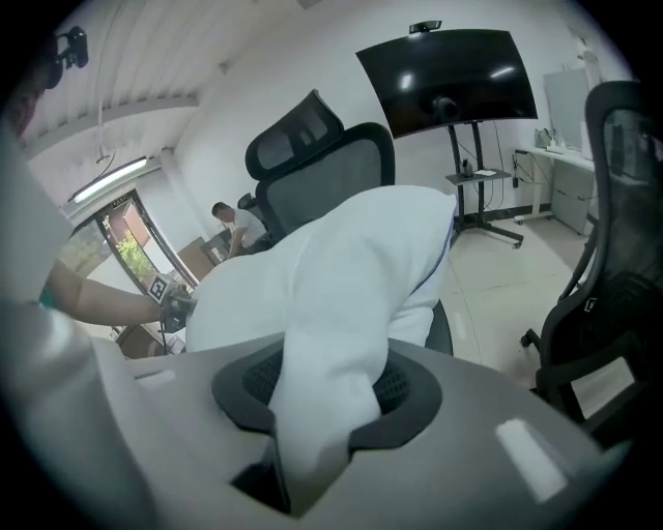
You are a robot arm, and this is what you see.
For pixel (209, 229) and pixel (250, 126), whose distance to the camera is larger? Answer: Pixel (209, 229)
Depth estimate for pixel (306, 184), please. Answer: Approx. 1.6 feet
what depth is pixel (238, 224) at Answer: Approx. 4.8 feet
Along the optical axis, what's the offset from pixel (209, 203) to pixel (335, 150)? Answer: Approx. -6.0 feet
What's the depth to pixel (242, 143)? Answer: Approx. 5.0 feet
